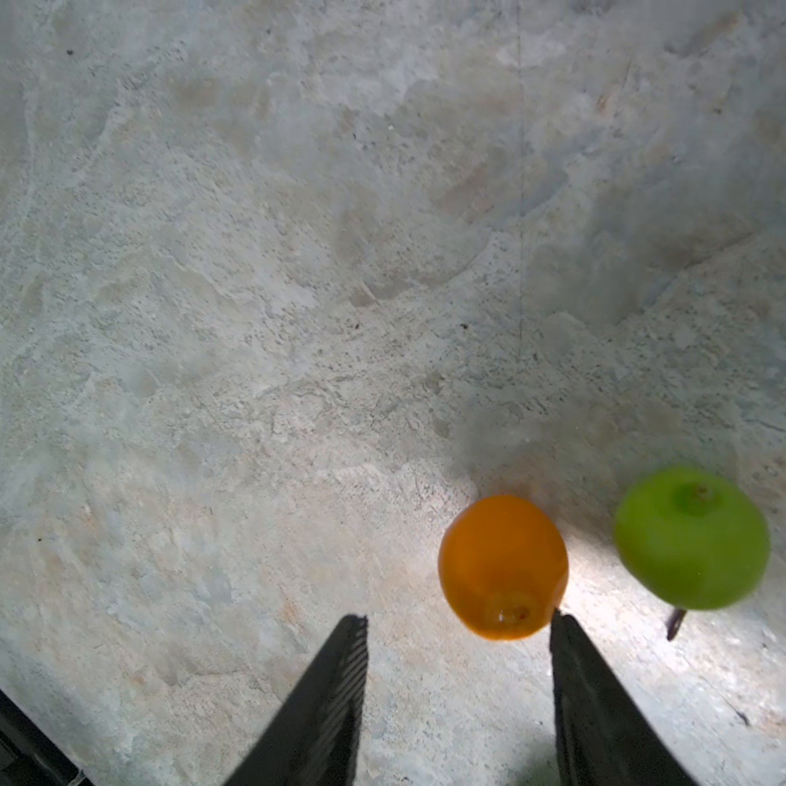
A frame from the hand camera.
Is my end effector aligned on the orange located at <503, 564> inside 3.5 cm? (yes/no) Yes.
